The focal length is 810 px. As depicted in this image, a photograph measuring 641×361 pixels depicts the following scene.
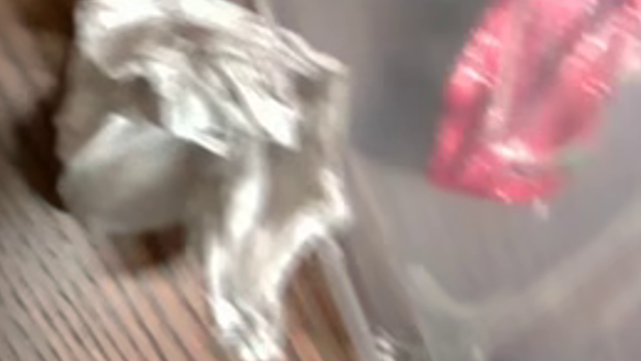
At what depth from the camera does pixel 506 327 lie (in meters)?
0.241

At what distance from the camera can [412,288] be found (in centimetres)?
21.9

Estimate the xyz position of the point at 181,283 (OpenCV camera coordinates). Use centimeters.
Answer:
(-3.2, 2.3, 18.0)

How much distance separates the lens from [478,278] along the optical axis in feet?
0.763

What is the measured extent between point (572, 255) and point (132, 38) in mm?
168

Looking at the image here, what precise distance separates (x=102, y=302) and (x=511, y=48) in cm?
10.8

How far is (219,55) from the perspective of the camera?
134 mm

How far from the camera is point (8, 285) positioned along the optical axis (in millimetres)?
156

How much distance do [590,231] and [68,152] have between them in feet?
0.557

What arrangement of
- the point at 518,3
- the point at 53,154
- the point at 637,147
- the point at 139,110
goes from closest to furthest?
the point at 139,110, the point at 53,154, the point at 518,3, the point at 637,147

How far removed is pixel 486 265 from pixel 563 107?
54 mm

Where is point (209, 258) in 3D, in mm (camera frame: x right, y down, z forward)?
(-19, 13, 138)

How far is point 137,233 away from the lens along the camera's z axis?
0.172 meters

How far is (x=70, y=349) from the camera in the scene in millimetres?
166

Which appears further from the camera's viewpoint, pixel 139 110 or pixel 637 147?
pixel 637 147

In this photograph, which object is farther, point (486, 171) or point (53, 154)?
point (486, 171)

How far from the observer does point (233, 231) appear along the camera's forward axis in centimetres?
13.7

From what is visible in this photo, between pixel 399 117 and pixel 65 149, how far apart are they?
0.092 metres

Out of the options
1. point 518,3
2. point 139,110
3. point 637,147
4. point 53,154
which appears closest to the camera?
point 139,110

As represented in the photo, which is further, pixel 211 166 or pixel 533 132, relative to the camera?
pixel 533 132

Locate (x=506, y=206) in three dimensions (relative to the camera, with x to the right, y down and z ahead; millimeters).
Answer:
(50, 7, 236)

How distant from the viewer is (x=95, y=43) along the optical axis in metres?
0.132
